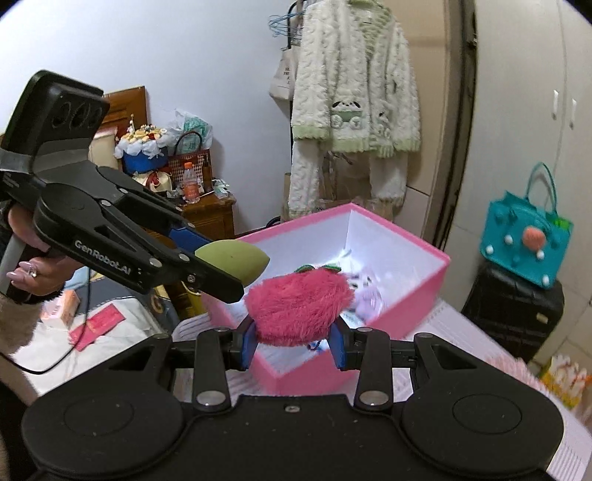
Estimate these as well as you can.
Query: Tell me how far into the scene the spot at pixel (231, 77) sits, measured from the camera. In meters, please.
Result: Approximately 1.179 meters.
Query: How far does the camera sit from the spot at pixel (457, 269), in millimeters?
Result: It's 1028 millimeters away.
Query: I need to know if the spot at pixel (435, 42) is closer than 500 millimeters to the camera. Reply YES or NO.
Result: NO
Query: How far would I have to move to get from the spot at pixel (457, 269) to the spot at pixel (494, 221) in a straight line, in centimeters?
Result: 38.9 centimeters or so.
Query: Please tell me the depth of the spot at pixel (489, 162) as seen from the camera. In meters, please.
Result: Around 0.767 meters.
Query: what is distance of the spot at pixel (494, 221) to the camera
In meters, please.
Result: 0.685 meters.
